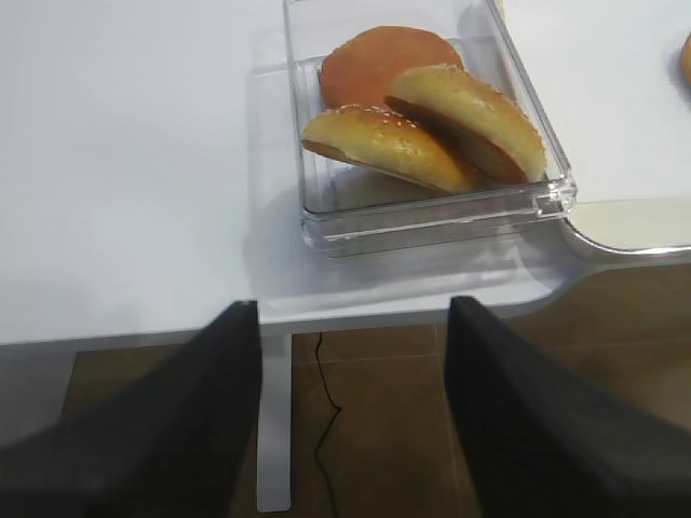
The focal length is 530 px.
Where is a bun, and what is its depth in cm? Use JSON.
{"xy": [378, 139], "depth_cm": 23.9}
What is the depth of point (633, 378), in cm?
107.3
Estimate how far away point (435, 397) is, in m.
1.089
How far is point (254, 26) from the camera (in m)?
0.428
